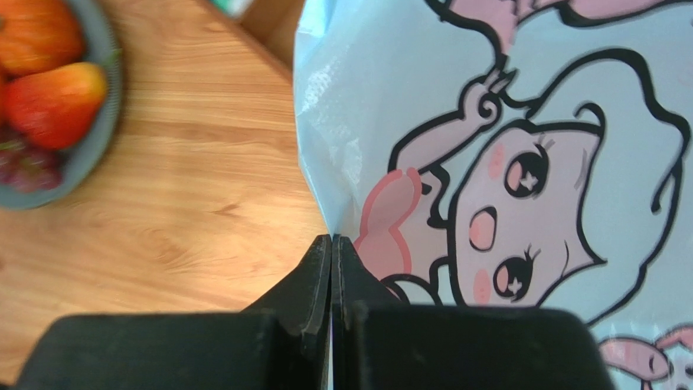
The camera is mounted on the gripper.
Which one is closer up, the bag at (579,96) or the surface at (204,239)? That's the bag at (579,96).
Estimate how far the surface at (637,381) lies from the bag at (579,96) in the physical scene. They're about 18.5 centimetres apart.
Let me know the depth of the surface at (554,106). Its depth is about 25.9 centimetres.
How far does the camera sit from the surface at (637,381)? Approximately 24.4 centimetres.
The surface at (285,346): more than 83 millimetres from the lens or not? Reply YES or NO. NO
